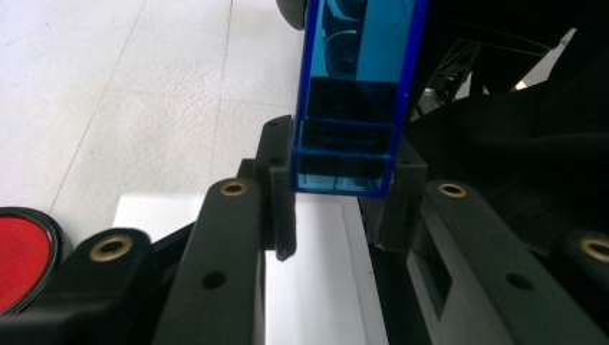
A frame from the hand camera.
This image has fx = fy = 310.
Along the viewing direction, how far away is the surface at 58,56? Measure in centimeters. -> ~26.6cm
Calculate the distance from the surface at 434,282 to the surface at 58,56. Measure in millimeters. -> ~333mm
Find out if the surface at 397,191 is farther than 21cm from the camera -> no
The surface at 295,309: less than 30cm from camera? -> yes
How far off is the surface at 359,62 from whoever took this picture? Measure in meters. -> ~0.082m
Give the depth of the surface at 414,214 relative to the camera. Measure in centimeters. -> ~8.9cm
